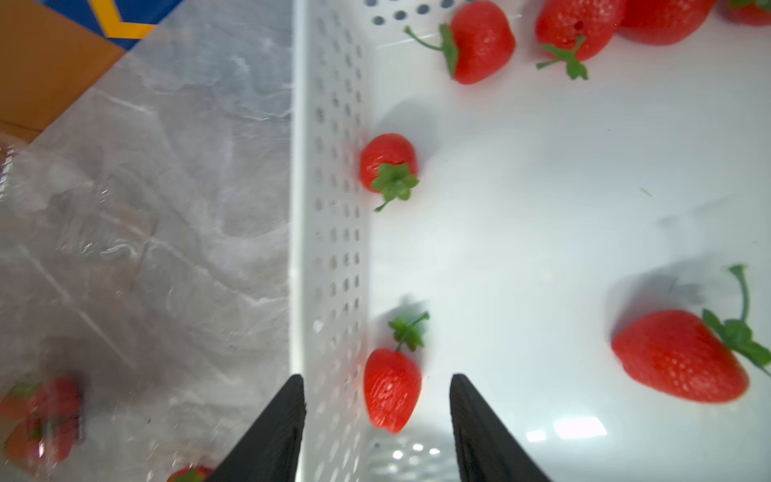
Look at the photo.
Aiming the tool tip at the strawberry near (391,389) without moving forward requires 0.3in to the right and 2.5in down.
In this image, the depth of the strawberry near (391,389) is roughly 6.5in.
